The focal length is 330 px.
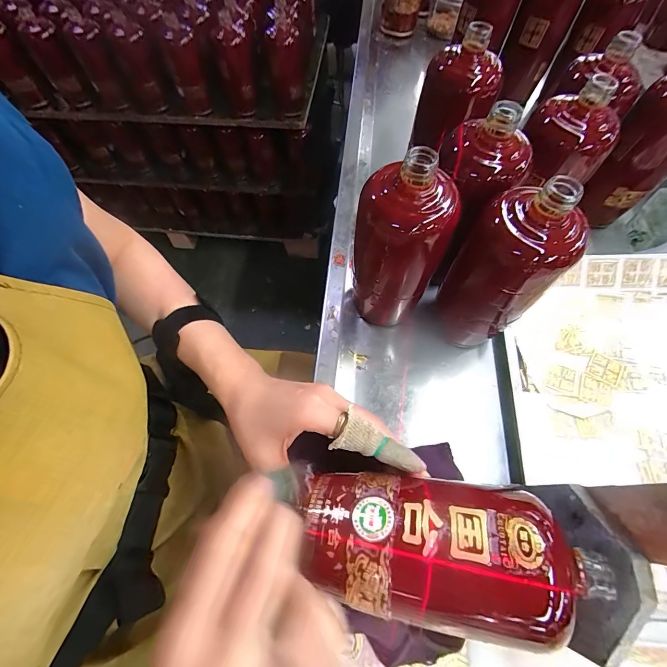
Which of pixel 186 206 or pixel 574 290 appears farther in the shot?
pixel 186 206

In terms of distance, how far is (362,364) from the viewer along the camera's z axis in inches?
14.76

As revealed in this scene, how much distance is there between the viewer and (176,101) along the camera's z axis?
83.6 centimetres

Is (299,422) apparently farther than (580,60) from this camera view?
No

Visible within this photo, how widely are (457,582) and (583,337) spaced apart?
0.328m

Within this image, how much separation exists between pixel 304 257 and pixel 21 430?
3.856ft

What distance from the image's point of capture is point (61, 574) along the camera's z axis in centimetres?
17.8

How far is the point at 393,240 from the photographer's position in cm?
28.1

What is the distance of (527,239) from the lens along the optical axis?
24.8 centimetres

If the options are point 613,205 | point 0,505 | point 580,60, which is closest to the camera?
point 0,505

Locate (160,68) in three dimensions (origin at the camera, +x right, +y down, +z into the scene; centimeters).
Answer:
(-40.8, -62.5, 78.7)

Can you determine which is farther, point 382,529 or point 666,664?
point 666,664

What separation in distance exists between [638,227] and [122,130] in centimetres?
124.9

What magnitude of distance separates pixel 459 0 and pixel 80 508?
3.473 ft

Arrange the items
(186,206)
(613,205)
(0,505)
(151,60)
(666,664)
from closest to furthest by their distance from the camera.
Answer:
1. (0,505)
2. (666,664)
3. (613,205)
4. (151,60)
5. (186,206)

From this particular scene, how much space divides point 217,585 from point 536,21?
0.808 m

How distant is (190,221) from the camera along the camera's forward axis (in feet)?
4.104

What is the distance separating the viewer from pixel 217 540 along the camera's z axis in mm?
159

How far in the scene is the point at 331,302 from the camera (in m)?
0.407

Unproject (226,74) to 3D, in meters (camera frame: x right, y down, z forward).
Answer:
(-0.248, -0.598, 0.769)

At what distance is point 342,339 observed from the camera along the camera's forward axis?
0.384 m

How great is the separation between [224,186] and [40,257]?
3.249 feet

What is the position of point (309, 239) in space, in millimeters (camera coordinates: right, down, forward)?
(-90, -349, 1232)
